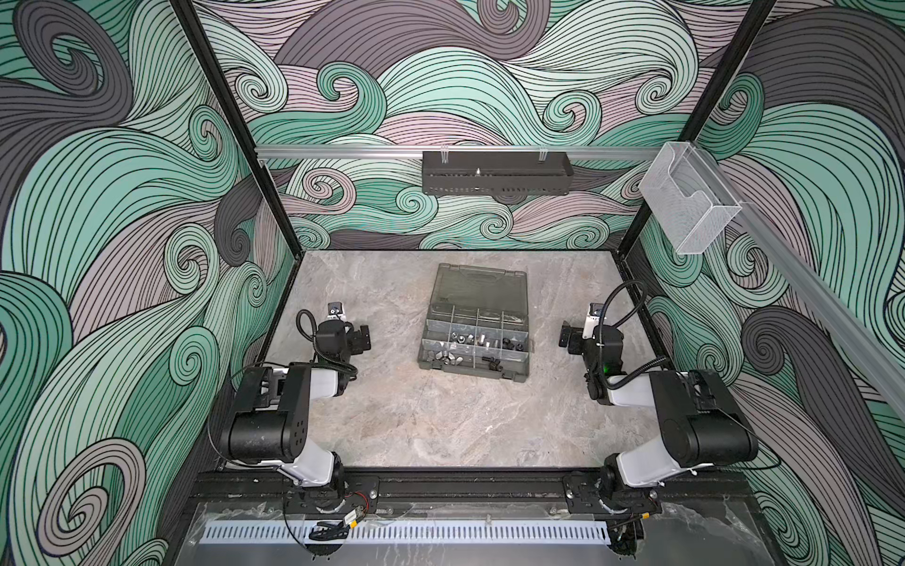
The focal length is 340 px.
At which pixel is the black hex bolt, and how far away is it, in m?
(494, 365), 0.934 m
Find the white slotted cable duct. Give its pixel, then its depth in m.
(354, 531), 0.712 m
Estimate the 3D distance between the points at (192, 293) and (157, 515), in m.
0.441
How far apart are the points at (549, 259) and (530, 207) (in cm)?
20.1
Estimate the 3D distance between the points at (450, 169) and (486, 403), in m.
0.641
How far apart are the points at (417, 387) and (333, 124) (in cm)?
74.7
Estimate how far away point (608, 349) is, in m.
0.718
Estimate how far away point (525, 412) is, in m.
0.874
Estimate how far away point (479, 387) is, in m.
0.910
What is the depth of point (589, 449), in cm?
81.5
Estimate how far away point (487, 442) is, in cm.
82.5
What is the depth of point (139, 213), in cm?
63.2
